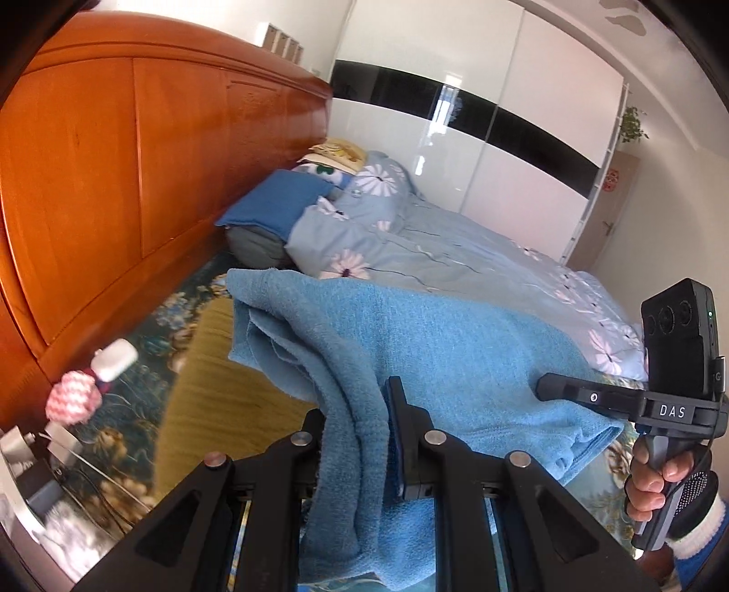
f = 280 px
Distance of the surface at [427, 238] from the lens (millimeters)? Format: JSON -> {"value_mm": 1032}
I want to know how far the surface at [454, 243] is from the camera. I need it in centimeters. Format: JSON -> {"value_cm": 107.2}
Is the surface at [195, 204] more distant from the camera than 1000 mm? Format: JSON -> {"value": false}
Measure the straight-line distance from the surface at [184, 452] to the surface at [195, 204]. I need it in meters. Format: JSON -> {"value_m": 0.569}
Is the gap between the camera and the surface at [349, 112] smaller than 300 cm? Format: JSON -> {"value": true}
